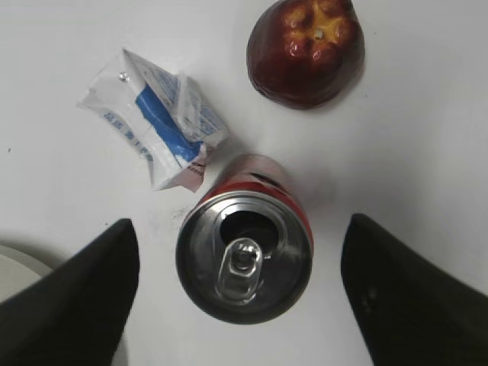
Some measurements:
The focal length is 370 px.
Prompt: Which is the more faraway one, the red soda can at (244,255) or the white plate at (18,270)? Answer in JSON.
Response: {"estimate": "white plate"}

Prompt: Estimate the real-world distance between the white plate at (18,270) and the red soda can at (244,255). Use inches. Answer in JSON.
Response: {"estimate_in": 9.1}

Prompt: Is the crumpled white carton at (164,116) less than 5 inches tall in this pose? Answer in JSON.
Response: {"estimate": true}

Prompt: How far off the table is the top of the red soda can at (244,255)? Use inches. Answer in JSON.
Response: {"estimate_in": 5.6}

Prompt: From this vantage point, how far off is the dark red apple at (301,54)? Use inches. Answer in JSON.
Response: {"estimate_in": 7.9}

